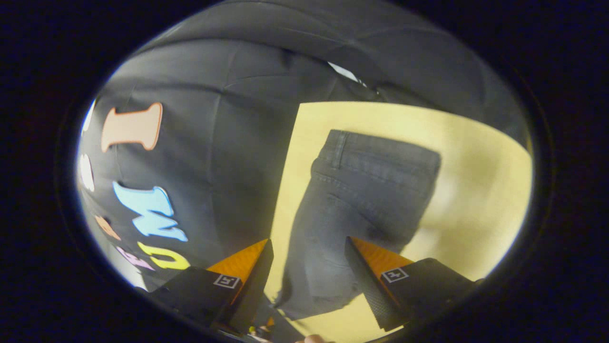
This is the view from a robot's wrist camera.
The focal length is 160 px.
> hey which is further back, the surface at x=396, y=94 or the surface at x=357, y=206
The surface at x=396, y=94.
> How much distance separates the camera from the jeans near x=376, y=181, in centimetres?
About 17.6 cm.
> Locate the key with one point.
I can't see the key here.
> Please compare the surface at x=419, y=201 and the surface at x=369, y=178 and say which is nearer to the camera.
The surface at x=419, y=201.
